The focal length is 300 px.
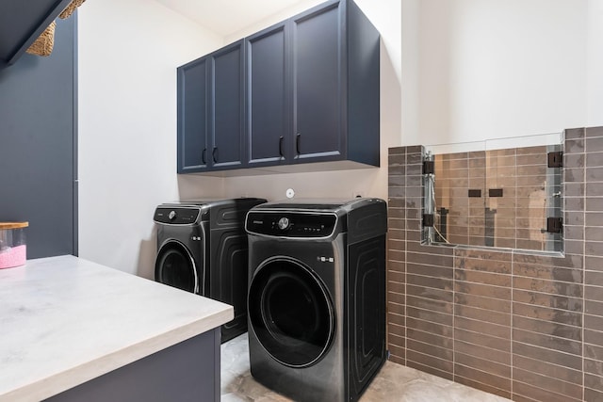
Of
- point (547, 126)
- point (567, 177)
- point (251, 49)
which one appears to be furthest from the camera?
point (251, 49)

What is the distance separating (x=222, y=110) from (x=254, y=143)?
465 mm

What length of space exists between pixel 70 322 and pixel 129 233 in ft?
6.09

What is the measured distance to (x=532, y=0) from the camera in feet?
6.12

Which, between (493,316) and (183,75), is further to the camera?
(183,75)

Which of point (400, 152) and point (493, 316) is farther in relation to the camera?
point (400, 152)

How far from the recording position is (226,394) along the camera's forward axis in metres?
1.60

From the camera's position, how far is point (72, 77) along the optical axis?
1536mm

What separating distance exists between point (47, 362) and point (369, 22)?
2.20 m

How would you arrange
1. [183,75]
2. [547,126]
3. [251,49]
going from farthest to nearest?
[183,75] → [251,49] → [547,126]

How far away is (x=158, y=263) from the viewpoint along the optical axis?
2.32 metres

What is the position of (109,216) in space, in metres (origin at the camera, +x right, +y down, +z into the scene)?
(-1.44, 0.11, 2.22)

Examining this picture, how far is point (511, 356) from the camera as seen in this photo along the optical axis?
1.56 metres

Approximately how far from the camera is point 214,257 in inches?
82.5

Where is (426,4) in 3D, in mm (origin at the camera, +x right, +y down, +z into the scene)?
(939, -1481, 2232)

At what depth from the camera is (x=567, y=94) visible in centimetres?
177

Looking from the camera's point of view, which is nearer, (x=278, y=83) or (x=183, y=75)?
(x=278, y=83)

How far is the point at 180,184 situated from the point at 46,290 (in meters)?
1.87

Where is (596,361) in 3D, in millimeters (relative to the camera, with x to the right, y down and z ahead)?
(1362, 743, 1368)

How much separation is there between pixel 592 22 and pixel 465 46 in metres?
0.64

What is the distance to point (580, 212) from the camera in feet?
4.61

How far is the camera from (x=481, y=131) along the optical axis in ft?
6.68

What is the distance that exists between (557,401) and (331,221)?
4.66 feet
